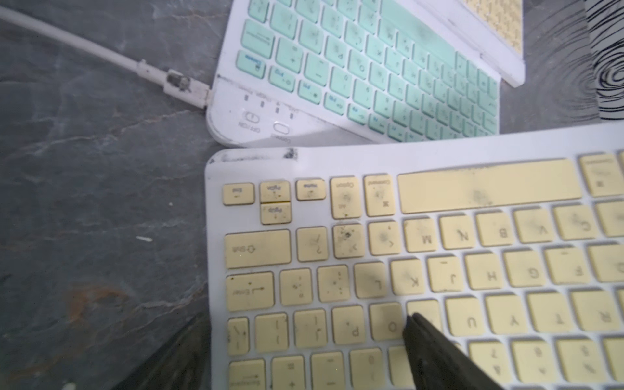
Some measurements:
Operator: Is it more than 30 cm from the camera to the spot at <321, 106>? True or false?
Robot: False.
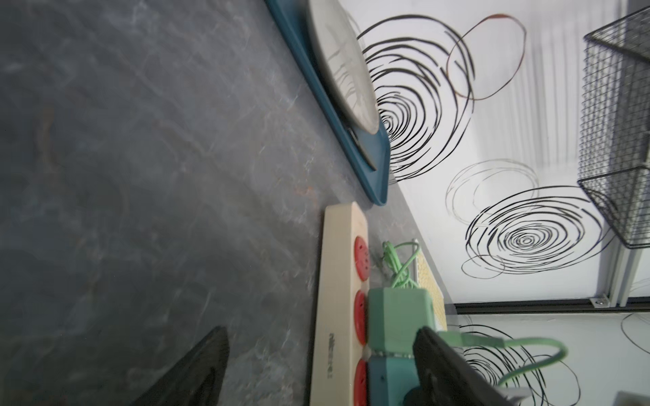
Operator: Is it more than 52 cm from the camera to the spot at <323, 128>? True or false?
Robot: False.
